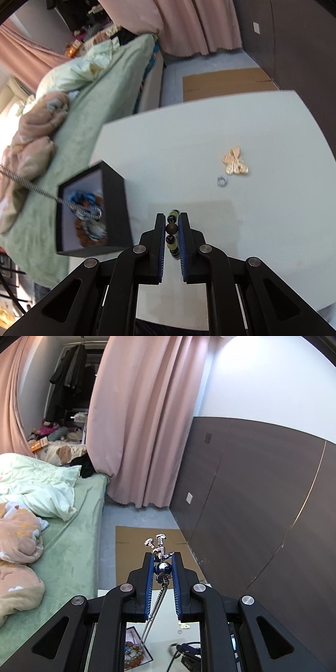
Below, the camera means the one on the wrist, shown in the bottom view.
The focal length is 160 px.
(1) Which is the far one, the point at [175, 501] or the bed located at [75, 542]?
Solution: point at [175, 501]
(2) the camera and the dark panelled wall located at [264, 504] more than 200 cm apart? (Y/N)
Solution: N.
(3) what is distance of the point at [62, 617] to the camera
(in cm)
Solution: 4.6
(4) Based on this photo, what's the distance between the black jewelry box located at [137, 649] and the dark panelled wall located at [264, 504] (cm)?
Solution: 87.0
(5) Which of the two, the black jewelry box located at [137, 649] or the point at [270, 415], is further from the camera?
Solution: point at [270, 415]
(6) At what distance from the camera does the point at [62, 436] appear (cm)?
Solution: 176.9
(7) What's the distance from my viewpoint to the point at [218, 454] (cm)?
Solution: 120.1
